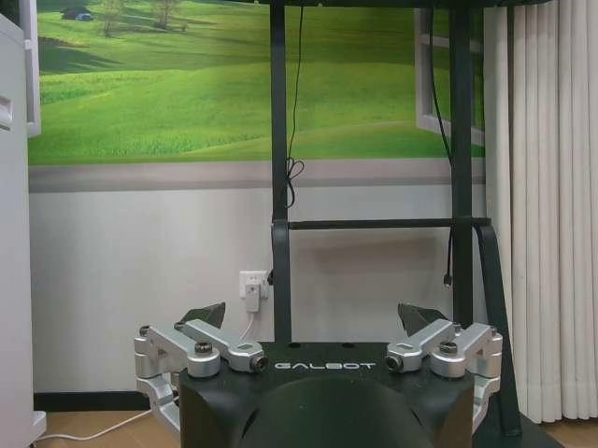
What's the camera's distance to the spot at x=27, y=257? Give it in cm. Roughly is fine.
88 cm

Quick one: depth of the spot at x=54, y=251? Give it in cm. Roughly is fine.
113 cm

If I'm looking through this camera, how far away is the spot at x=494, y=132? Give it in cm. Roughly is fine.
104 cm

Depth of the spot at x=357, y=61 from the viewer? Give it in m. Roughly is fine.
1.13 m

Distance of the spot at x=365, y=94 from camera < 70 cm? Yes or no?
no

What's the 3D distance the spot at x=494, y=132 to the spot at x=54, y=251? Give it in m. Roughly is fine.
1.37 m

